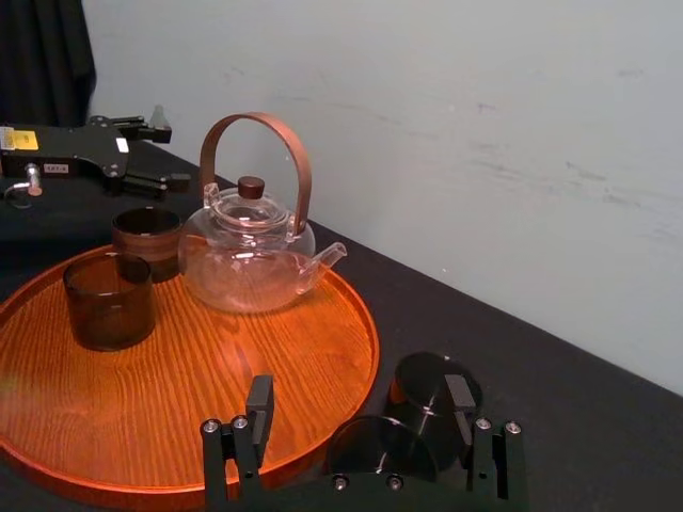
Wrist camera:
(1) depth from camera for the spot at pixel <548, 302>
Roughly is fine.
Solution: Depth: 0.50 metres.
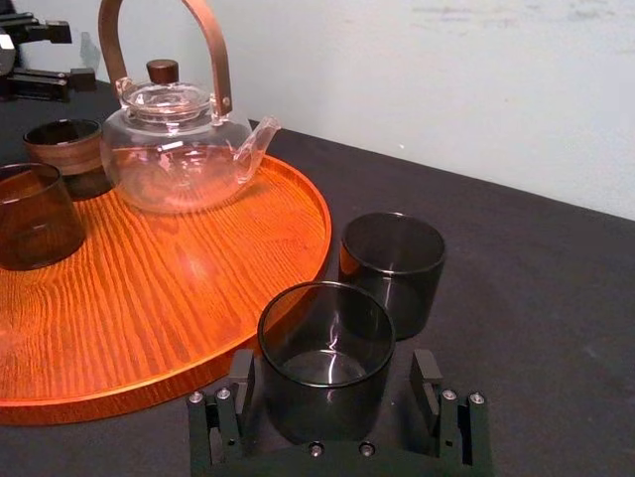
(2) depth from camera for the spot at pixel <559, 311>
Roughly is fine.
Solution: Depth: 0.28 metres.
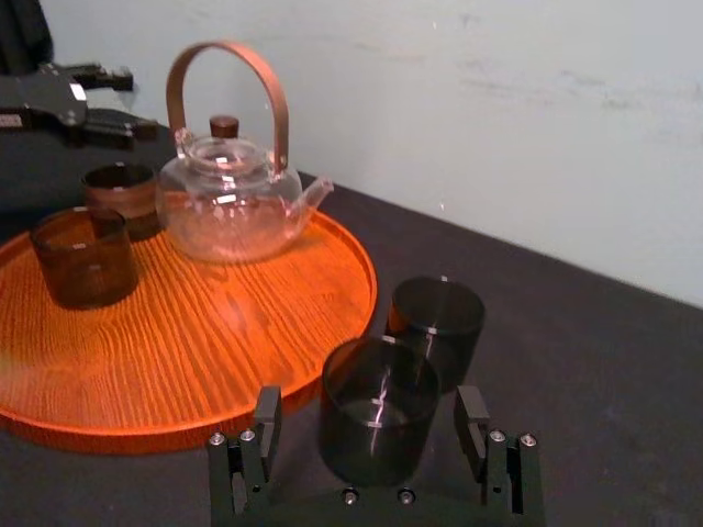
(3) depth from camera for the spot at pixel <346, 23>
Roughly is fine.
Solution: Depth: 0.52 metres.
